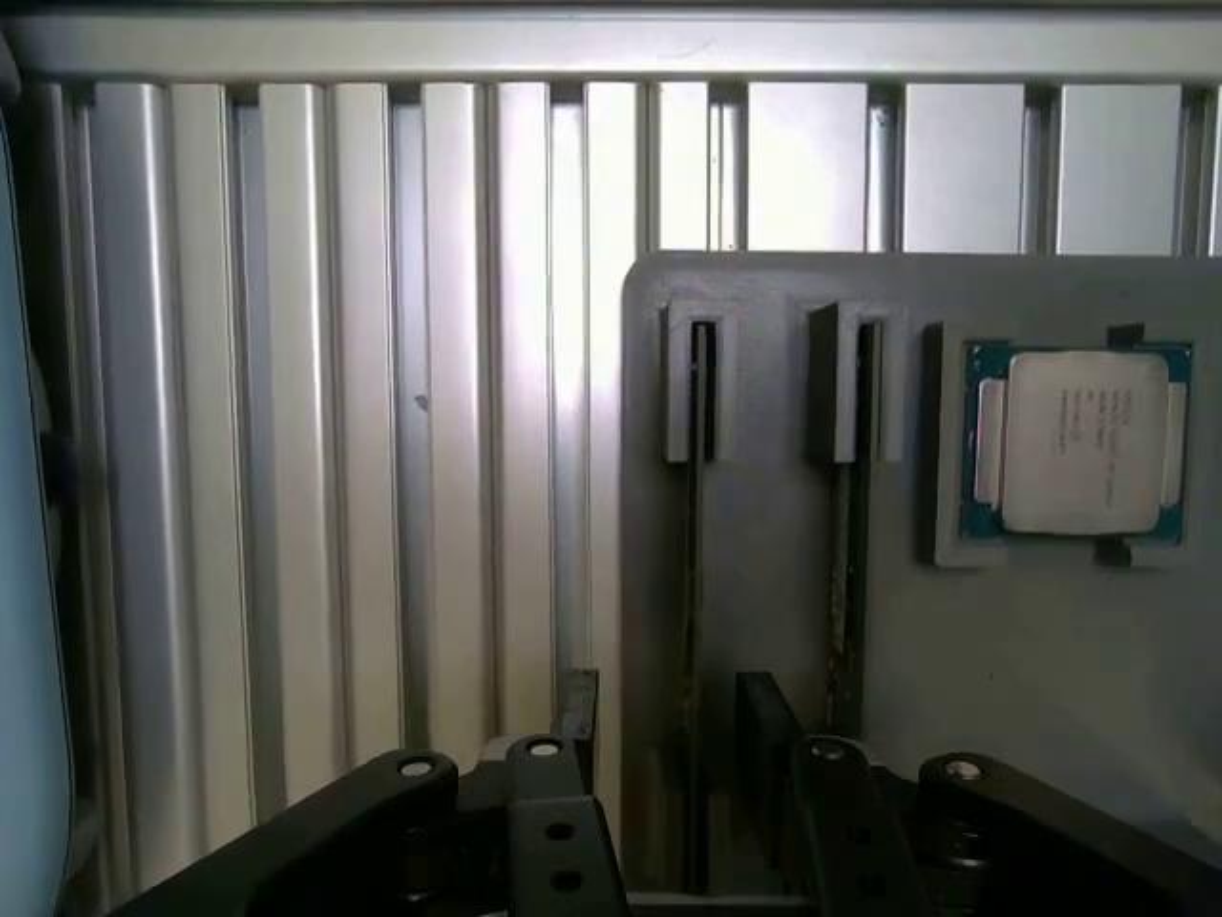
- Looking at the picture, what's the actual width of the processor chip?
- Approx. 2.0 inches
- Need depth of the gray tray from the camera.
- Approx. 7.4 inches
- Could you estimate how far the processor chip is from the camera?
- Approx. 6.7 inches
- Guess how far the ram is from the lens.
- Approx. 7.3 inches
